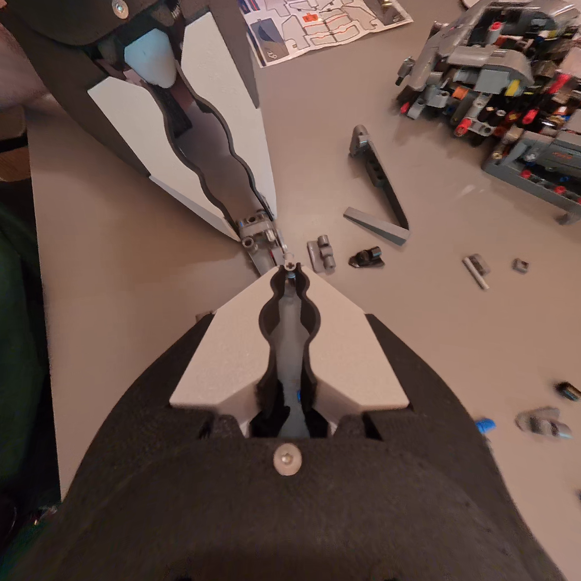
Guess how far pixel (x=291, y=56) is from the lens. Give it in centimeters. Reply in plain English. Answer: Pixel (x=291, y=56) lies at roughly 23.8 centimeters from the camera.
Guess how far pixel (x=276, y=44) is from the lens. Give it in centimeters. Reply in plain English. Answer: Pixel (x=276, y=44) lies at roughly 24.3 centimeters from the camera.
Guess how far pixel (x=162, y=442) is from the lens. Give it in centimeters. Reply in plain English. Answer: Pixel (x=162, y=442) lies at roughly 5.5 centimeters from the camera.
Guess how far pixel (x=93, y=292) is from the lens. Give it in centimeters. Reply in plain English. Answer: Pixel (x=93, y=292) lies at roughly 17.4 centimeters from the camera.
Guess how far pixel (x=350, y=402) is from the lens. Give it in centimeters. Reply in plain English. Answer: Pixel (x=350, y=402) lies at roughly 6.4 centimeters from the camera.
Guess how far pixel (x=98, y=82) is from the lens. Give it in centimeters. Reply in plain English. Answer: Pixel (x=98, y=82) lies at roughly 11.5 centimeters from the camera.
